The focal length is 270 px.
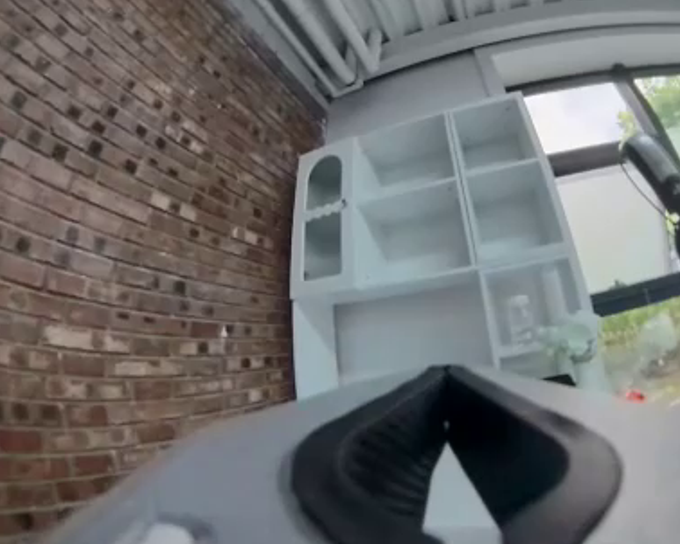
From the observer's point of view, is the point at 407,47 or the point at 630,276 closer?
the point at 630,276

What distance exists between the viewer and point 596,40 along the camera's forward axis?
0.727 m

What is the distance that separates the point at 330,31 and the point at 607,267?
6.563 ft

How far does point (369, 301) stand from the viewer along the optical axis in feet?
3.798

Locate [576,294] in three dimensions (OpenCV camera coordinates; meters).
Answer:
(0.596, 0.081, 0.526)

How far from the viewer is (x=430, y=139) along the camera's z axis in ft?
3.197

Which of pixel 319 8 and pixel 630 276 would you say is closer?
pixel 630 276

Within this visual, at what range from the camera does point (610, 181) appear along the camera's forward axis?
0.906m

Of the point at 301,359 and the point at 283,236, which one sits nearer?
the point at 301,359

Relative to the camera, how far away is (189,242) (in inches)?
33.89

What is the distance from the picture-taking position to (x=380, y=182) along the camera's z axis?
1.187m

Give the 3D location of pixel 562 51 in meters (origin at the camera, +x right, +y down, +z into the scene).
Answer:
(1.183, -1.285, 0.884)

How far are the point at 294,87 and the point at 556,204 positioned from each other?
4.681 ft

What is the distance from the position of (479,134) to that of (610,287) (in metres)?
0.998

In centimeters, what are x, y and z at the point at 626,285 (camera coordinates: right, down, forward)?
(125.9, 11.5, 78.2)

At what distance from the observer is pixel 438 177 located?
3.416 feet

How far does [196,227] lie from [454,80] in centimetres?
143.0

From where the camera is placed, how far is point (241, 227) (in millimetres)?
1037

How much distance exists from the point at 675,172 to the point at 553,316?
864 millimetres

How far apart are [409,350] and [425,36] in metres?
1.721

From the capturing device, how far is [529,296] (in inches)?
32.30
